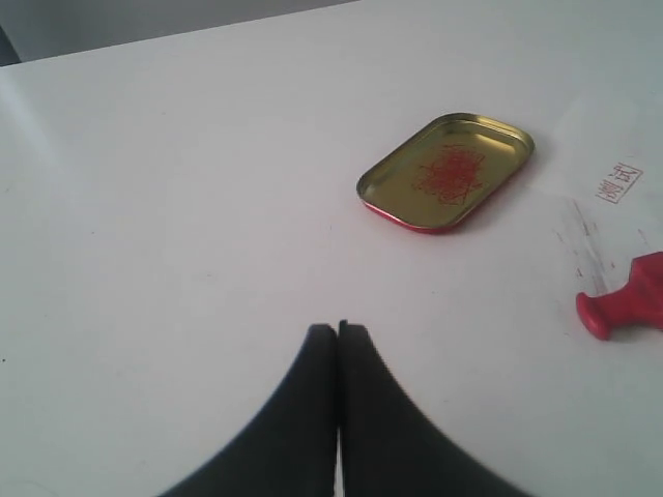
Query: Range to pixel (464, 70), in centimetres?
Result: 49.2 cm
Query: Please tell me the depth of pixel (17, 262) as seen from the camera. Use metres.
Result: 0.357 m
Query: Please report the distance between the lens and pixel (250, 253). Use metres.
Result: 0.335 m
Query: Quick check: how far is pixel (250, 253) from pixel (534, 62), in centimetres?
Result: 33.7 cm
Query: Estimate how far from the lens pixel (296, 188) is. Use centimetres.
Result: 38.2 cm
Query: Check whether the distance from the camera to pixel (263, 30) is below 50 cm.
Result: no
